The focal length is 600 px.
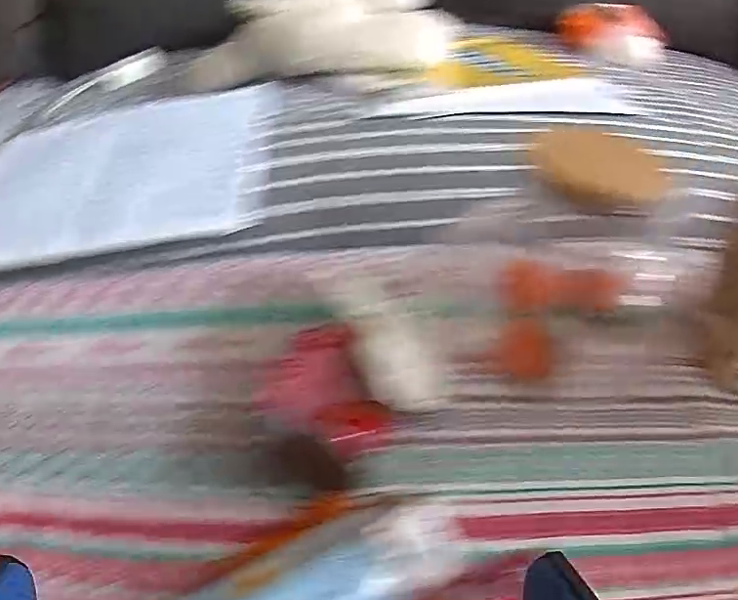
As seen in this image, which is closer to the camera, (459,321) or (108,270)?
(459,321)

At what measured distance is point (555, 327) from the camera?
1.035ft

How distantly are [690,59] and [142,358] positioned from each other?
86.4 centimetres

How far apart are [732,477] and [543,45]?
60.9 cm

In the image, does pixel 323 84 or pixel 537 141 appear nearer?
pixel 537 141

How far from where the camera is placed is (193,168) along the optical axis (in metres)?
0.455

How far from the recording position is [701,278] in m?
0.411

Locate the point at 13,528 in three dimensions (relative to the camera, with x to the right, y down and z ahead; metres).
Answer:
(-0.189, 0.118, 0.264)

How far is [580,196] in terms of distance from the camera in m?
0.277

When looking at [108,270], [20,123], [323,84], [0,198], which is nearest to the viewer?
[108,270]

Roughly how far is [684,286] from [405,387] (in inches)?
10.05

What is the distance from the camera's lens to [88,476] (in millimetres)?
293

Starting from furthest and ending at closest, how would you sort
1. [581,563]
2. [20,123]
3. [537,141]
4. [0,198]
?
1. [20,123]
2. [0,198]
3. [537,141]
4. [581,563]

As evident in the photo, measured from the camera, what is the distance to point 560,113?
49.2cm

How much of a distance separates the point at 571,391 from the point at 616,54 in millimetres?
535

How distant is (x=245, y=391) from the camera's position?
339 mm

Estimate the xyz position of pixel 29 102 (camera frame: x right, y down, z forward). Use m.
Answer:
(-0.491, -0.319, 0.770)

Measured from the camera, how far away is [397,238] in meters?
0.436

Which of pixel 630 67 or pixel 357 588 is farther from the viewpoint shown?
pixel 630 67

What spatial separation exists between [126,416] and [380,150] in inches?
10.46

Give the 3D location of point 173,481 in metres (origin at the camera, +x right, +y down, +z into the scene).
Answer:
(-0.101, 0.093, 0.291)

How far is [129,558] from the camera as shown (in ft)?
0.832

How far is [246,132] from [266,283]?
0.500ft
